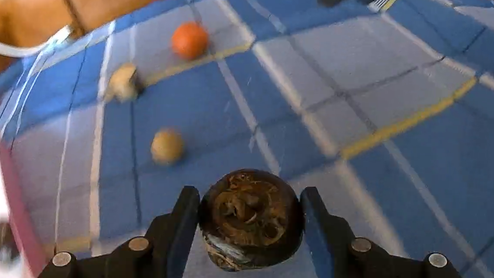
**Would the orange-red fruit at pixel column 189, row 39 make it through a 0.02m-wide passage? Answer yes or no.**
no

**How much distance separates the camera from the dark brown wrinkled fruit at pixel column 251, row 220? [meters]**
0.102m

